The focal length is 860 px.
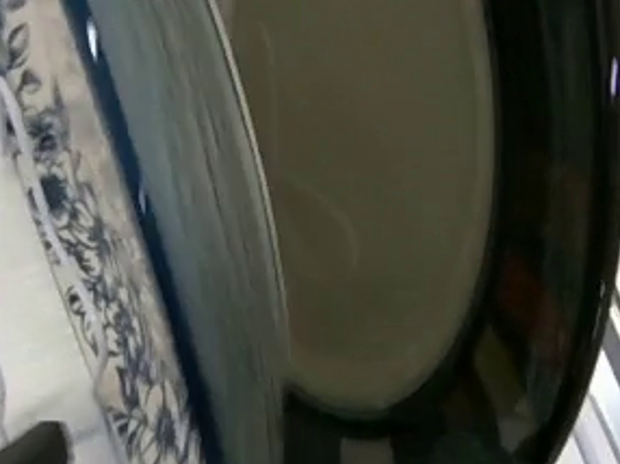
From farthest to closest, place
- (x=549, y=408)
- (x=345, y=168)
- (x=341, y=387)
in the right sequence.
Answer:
(x=341, y=387), (x=345, y=168), (x=549, y=408)

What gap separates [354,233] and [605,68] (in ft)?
0.277

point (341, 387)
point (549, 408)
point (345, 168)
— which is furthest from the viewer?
point (341, 387)

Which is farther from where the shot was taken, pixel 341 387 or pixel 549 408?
pixel 341 387

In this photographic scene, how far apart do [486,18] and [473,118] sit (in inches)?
0.64

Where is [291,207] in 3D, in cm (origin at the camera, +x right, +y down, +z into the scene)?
(-0.5, -0.6, 20.6)

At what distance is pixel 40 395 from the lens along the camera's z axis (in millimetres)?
289

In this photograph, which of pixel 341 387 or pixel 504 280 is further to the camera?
pixel 341 387

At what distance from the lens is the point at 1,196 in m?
0.306

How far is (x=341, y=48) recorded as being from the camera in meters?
0.173

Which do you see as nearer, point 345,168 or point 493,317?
point 493,317

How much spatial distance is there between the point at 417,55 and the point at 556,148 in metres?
0.040

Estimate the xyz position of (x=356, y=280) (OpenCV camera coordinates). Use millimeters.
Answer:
(10, 11, 187)

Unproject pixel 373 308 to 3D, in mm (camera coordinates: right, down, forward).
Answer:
(13, 17, 183)

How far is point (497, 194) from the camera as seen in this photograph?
14.0 centimetres

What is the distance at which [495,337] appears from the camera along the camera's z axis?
0.477ft

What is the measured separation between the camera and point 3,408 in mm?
284

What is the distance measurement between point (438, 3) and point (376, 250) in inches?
2.12

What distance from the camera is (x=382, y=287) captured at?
17.8 centimetres

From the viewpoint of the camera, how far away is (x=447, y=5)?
14.1 centimetres

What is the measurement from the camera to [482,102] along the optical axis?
0.456 ft

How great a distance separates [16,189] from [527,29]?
231 millimetres

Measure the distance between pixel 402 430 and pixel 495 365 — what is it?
0.041 metres
